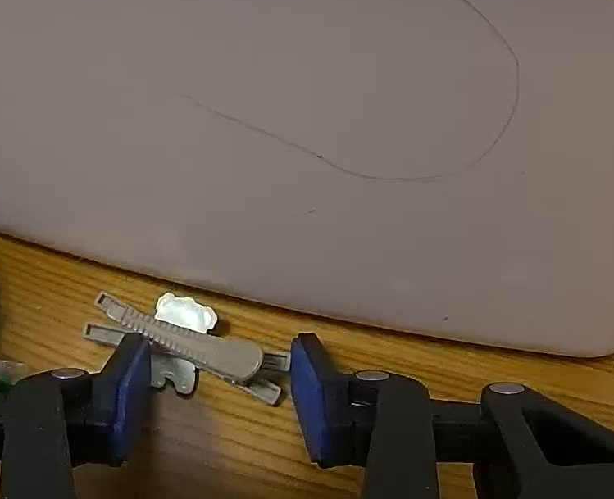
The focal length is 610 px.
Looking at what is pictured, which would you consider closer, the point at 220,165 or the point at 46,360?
the point at 220,165

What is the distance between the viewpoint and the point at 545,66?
0.340 ft

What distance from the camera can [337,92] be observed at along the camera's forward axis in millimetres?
117

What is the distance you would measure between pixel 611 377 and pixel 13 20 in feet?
0.66

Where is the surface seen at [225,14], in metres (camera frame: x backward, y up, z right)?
(-0.107, 0.044, -0.015)

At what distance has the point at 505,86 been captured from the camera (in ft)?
0.36

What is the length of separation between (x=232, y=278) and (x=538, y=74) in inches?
3.99

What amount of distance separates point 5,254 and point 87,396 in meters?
0.12

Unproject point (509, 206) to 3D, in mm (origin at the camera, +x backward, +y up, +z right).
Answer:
(-132, 9, 46)

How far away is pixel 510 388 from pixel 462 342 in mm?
83

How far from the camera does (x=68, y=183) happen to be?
15.7 cm

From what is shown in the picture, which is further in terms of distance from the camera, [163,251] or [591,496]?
[163,251]

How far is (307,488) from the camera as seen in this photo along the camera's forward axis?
148 millimetres

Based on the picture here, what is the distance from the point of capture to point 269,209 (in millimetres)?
147

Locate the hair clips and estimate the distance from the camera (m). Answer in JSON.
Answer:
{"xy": [193, 343], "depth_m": 0.166}

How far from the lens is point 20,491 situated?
6.2 cm

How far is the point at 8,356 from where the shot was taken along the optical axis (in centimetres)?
16.3

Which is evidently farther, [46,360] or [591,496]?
[46,360]
